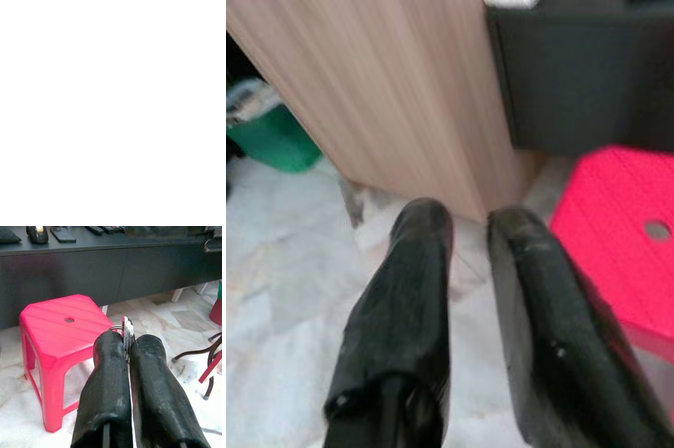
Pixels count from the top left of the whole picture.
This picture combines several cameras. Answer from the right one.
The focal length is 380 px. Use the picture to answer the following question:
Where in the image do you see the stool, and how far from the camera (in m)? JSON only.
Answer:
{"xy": [662, 271], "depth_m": 0.442}

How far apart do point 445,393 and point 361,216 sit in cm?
122.7

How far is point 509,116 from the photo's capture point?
2.800 ft

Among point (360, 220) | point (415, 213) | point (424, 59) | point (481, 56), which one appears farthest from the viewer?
point (360, 220)

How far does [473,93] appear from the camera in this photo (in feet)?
2.404

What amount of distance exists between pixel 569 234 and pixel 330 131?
0.742 meters

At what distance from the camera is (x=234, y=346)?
1.125m

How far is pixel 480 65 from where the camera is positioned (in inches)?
28.37

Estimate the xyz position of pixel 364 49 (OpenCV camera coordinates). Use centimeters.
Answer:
(-14.8, -30.2, 65.4)

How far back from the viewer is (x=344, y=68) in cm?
73.7

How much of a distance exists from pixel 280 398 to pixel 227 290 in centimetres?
47.2

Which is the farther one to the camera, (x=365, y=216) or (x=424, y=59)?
(x=365, y=216)

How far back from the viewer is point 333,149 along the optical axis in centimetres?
111.4

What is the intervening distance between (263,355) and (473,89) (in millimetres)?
918

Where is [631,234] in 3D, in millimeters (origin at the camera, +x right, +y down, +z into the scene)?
(233, 13, 482)

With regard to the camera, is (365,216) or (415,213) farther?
(365,216)

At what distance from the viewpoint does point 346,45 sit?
672mm

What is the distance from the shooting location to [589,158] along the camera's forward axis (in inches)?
22.87
